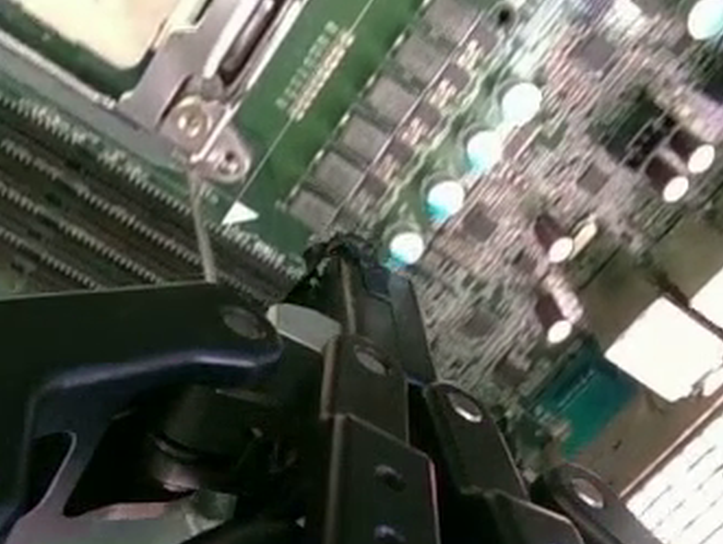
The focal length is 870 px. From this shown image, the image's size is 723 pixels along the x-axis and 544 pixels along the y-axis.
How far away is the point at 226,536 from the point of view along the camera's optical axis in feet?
0.27

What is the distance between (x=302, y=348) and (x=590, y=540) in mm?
46

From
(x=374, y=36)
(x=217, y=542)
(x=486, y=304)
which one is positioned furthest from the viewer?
(x=486, y=304)

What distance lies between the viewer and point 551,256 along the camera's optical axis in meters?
0.21

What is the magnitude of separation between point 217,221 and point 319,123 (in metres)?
0.03

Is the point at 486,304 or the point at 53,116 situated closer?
the point at 53,116

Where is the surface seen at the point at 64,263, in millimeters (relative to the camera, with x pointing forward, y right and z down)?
(211, -74, -2)

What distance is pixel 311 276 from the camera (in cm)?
16.3

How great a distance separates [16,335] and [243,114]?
0.12m

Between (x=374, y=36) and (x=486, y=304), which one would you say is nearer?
(x=374, y=36)

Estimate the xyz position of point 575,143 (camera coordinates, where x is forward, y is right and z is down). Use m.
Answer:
(0.208, 0.049, -0.029)

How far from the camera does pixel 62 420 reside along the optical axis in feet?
0.29

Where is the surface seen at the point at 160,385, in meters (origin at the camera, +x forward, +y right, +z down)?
(0.099, -0.023, 0.013)

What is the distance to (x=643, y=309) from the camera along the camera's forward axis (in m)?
0.20

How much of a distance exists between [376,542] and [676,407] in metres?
0.15

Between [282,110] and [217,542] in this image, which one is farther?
[282,110]

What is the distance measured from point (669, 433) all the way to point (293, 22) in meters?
0.13

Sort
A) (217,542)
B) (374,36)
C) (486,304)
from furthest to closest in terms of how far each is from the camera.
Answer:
1. (486,304)
2. (374,36)
3. (217,542)

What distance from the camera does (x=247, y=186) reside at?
20.7 centimetres

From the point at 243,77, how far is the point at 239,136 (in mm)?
14

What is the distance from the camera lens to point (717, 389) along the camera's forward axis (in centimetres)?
20.0

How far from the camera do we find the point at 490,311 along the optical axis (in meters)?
0.23

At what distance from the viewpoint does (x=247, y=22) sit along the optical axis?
188 mm
